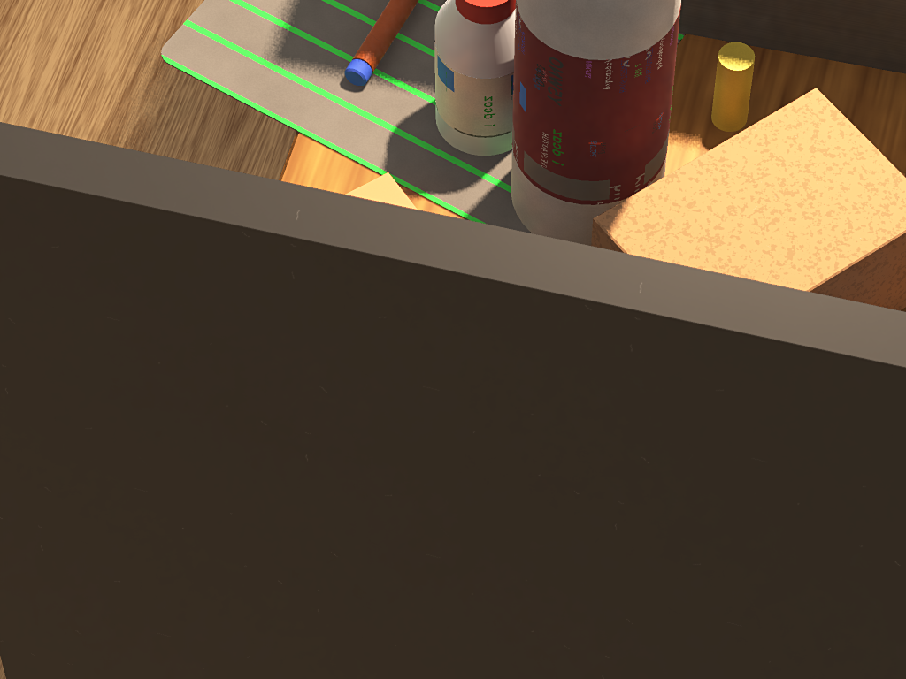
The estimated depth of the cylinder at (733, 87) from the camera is 1.5 m.
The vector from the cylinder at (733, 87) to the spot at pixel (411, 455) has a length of 0.5 m.
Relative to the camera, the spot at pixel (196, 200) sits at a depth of 1.0 m.
